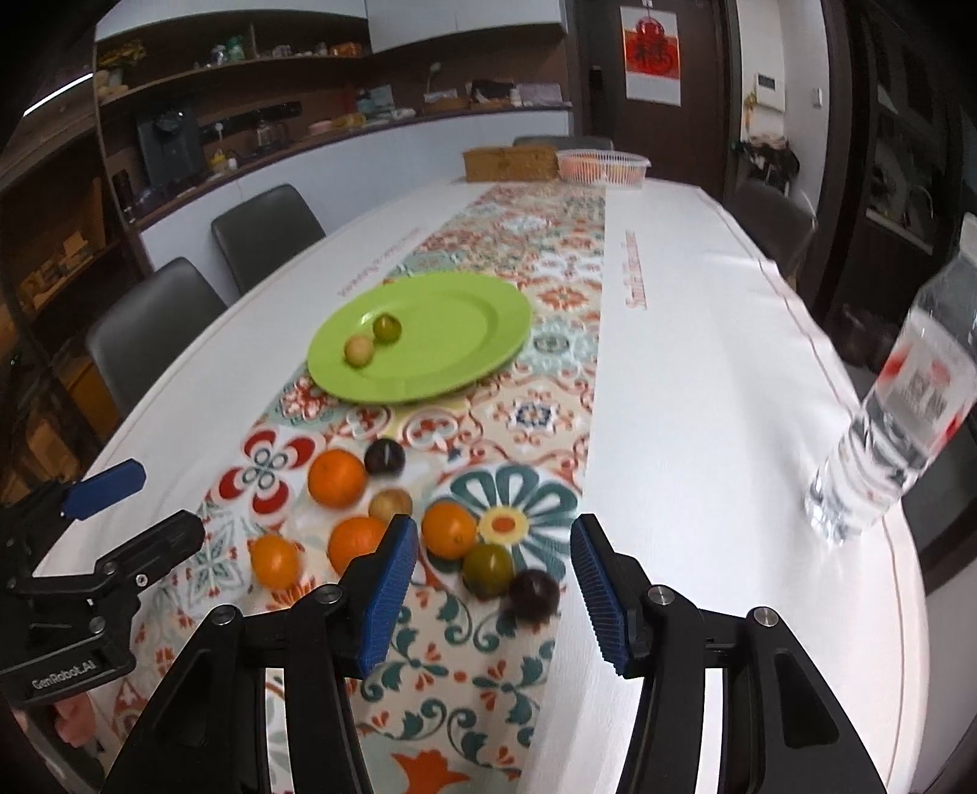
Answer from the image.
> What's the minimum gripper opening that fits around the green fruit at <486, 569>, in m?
Approximately 0.027 metres.
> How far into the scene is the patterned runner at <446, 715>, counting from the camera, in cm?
Approximately 14.4 centimetres.
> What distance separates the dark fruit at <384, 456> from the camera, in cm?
Approximately 23.8 centimetres.
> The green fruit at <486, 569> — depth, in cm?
Approximately 17.8 centimetres.
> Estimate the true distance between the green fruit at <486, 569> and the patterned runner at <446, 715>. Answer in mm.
Approximately 82 millimetres.
